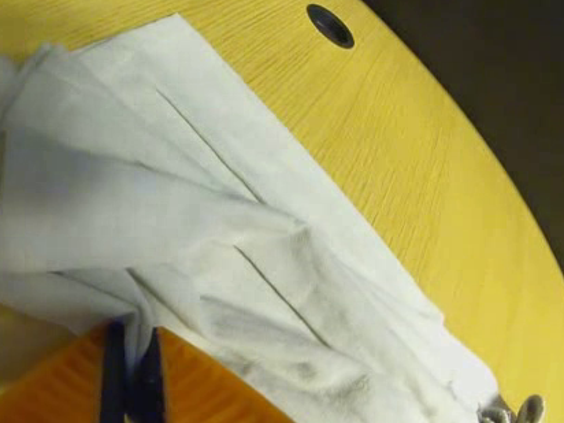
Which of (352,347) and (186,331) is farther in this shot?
(352,347)

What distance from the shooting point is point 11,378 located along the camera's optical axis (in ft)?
0.365

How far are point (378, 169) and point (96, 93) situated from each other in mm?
205

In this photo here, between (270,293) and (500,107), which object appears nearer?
(270,293)

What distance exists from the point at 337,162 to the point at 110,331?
0.189 meters

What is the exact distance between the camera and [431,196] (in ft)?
1.134

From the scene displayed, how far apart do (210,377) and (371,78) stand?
0.335 metres

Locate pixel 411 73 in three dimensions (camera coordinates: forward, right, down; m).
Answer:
(0.456, 0.154, -0.163)

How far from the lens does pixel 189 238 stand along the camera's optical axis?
0.162 meters

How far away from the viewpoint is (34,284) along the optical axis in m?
0.122

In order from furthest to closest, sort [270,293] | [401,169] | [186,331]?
1. [401,169]
2. [270,293]
3. [186,331]

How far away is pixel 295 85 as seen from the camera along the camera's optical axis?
284 millimetres

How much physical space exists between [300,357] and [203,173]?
0.099 metres

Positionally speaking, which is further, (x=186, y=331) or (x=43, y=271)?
(x=186, y=331)

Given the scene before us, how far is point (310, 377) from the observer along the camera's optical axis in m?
0.171

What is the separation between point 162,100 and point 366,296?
15.0 centimetres

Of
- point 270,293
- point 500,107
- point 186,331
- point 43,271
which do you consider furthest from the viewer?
point 500,107

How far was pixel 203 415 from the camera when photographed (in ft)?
0.308

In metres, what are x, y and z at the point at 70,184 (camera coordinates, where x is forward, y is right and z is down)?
(0.138, -0.073, -0.010)

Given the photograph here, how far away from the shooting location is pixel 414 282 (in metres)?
0.265

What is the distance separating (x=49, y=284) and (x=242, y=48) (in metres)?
0.212

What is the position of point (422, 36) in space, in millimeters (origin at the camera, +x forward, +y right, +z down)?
(473, 184, -221)

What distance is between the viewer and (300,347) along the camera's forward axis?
0.569 ft
